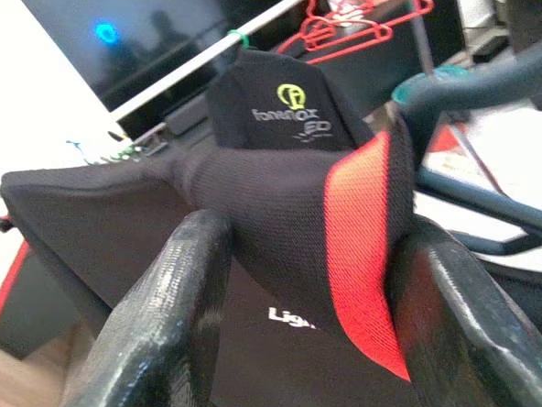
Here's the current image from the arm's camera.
the surface at <332, 175> camera depth: 7.9 centimetres
foreground pick, the surface at <278, 84> vs the surface at <397, 339>: The surface at <397, 339>
real distance the surface at <397, 339> to the surface at <185, 73>: 87.1 centimetres
the surface at <185, 73> depth from viewpoint: 85.2 centimetres
distance from camera to the surface at <371, 284>: 7.8 centimetres
depth order the surface at <496, 201> vs the surface at <19, 187> - farther: The surface at <19, 187>
est. distance the surface at <332, 175> to the surface at <278, 84>: 85.3 centimetres
